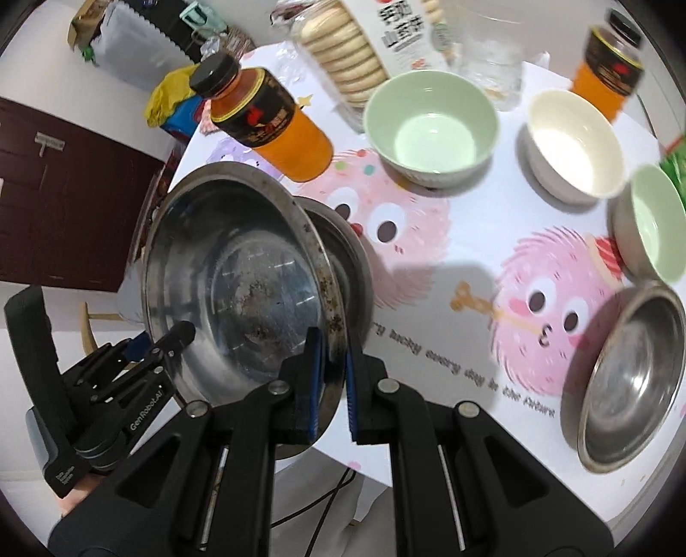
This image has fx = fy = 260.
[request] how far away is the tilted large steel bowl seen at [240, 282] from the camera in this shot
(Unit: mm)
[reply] Roughly 184 mm from the viewpoint.
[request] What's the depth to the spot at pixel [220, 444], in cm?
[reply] 6 cm from the camera.
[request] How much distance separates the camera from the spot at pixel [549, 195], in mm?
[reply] Its depth is about 185 mm.
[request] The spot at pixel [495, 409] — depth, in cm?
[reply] Its depth is about 19 cm.
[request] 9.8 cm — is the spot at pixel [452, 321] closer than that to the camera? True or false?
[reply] False.
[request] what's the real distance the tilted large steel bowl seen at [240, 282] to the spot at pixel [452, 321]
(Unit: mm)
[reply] Approximately 181 mm.
